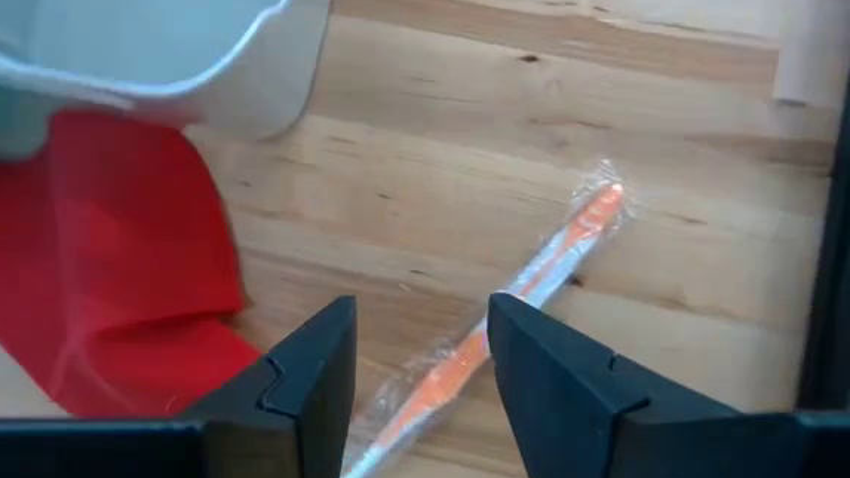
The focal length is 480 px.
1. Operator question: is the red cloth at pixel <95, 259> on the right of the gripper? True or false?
False.
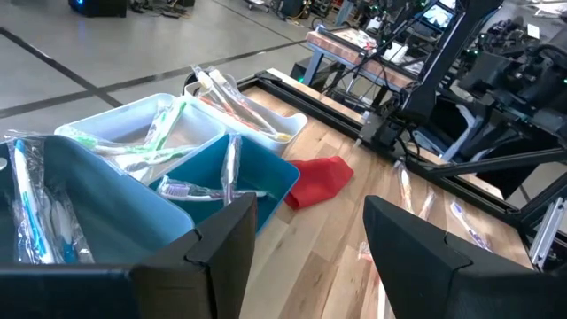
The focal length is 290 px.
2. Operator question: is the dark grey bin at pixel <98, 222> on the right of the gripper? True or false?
False.
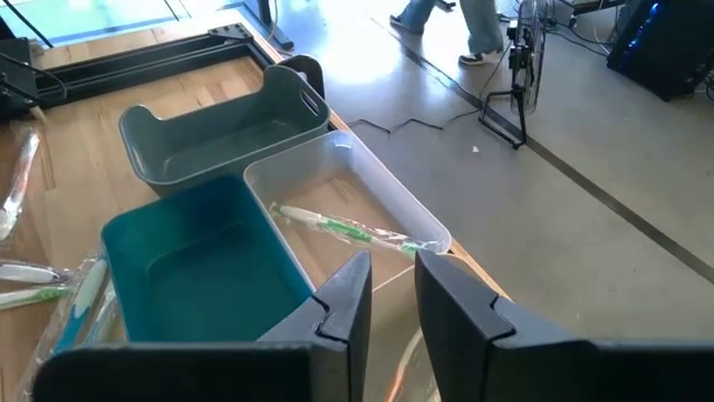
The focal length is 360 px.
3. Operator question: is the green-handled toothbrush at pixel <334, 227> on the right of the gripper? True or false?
False.
